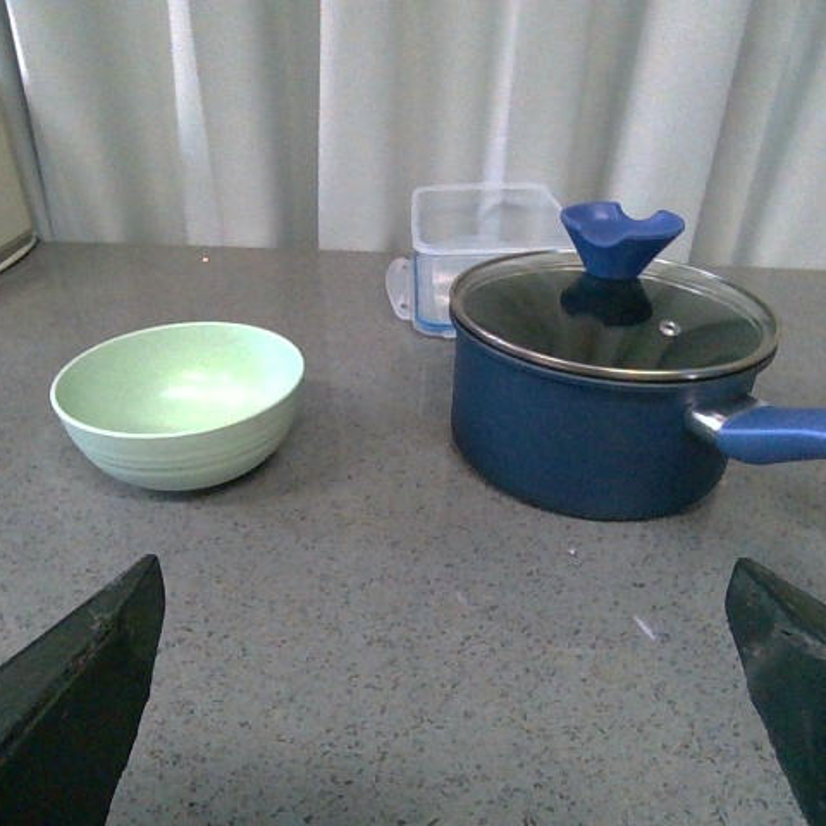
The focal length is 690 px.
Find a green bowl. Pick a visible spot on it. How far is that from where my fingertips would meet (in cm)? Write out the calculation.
Where the fingertips would meet: pixel (429, 575), depth ~ 10.0 cm
Green bowl: pixel (176, 405), depth ~ 41.6 cm
Forward = object depth - fingertip depth = 41.6 - 10.0 = 31.6 cm
Right of the fingertips ~ -12.9 cm
Down from the fingertips ~ -3.2 cm
Straight-line distance = sqrt(forward**2 + right**2 + down**2) = sqrt(31.6**2 + (-12.9)**2 + (-3.2)**2) = 34.3 cm
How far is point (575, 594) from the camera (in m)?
0.297
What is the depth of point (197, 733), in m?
0.240
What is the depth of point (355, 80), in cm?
63.8
